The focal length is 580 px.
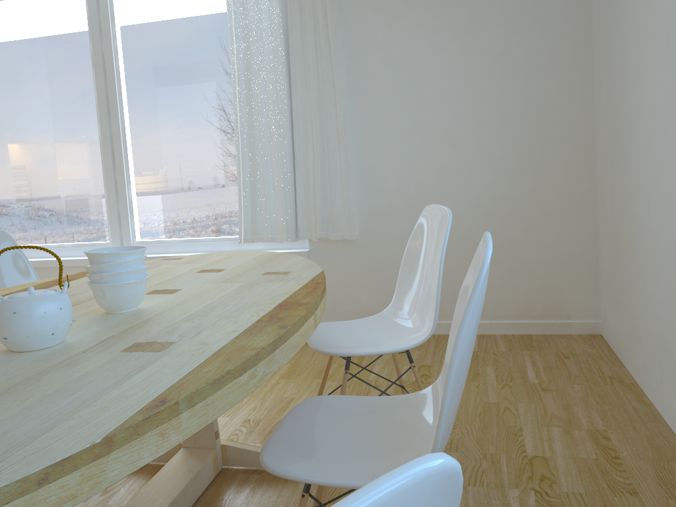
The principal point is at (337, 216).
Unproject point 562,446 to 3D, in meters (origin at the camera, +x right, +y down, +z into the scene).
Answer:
(0.81, 0.83, 2.10)

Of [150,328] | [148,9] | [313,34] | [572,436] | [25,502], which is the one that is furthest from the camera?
[148,9]

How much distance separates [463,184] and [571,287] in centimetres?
85

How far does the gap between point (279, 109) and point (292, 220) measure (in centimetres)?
68

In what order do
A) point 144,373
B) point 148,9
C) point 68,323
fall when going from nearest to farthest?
point 144,373 < point 68,323 < point 148,9

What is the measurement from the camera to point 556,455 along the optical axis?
2046mm

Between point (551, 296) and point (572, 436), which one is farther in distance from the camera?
point (551, 296)

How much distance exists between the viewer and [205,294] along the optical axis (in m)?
1.62

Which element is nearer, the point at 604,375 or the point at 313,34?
the point at 604,375

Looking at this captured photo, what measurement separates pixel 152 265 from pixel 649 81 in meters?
2.03

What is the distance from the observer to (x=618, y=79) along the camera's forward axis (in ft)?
8.88

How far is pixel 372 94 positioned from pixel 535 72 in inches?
36.9

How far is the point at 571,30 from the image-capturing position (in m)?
3.24

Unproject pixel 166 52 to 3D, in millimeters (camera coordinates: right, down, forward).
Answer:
(-1137, -1089, 3877)

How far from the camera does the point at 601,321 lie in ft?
11.0

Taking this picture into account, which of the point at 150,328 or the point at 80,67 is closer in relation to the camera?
the point at 150,328

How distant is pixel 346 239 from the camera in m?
3.55

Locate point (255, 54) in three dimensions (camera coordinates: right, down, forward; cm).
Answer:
(-50, -99, 355)

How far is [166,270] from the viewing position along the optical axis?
6.84 ft

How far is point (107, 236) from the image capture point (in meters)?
4.11

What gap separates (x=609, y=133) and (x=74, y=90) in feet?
11.2

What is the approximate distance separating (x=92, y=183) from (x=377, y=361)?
238 cm

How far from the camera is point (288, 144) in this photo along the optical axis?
139 inches
